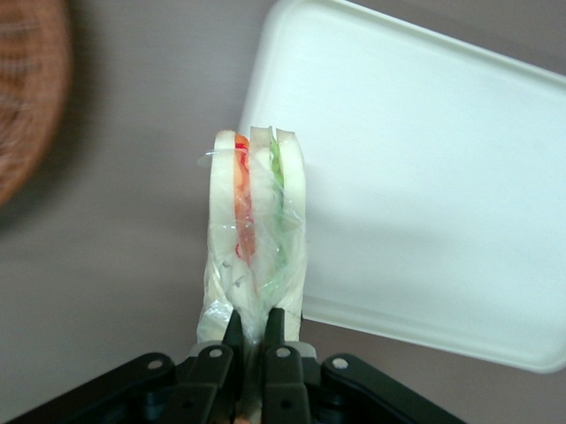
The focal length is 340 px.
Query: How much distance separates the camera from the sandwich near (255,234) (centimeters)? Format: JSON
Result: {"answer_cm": 15.2}
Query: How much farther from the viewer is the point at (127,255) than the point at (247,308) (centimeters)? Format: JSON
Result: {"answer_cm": 16.3}
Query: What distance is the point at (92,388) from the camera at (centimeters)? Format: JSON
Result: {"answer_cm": 9.8}
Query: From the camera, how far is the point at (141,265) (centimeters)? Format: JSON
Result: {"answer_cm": 30.9}
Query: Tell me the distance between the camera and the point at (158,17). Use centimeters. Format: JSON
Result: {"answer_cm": 26.7}
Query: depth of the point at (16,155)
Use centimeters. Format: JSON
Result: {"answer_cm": 23.3}
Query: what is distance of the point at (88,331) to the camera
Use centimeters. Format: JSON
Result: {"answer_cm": 32.0}
